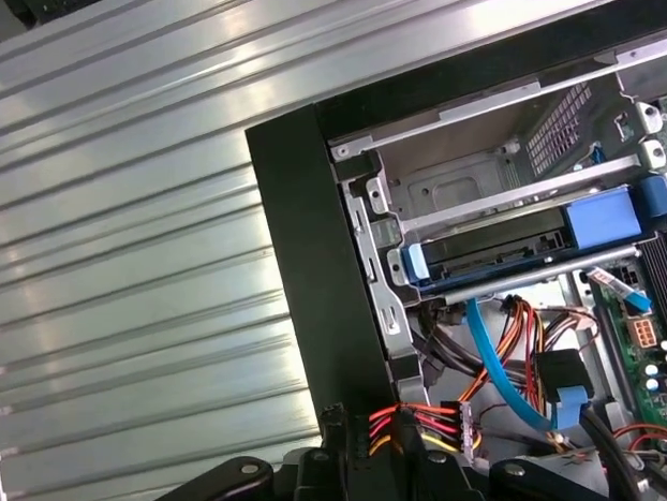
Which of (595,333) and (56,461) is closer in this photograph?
(595,333)

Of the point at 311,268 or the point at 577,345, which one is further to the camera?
the point at 577,345

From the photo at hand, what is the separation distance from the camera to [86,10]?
1.399 feet

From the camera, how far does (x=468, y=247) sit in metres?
0.20

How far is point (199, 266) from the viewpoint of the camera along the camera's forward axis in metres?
0.39

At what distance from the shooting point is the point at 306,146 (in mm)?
194

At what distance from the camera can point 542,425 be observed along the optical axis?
17.7cm

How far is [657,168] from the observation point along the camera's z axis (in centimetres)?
18.4

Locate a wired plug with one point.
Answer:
(426, 425)

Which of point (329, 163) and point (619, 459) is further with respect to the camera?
point (619, 459)

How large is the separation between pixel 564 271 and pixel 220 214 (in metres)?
0.29

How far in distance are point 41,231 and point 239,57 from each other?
0.26m

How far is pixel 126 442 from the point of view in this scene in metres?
0.38

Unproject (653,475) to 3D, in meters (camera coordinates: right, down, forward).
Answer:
(0.204, 0.144, 0.266)

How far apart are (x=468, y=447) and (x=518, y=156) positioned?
24.5 centimetres

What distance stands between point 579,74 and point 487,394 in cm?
23.7

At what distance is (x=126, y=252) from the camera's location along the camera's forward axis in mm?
402

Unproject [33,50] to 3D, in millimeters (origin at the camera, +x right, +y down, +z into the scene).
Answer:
(-307, -204, 433)
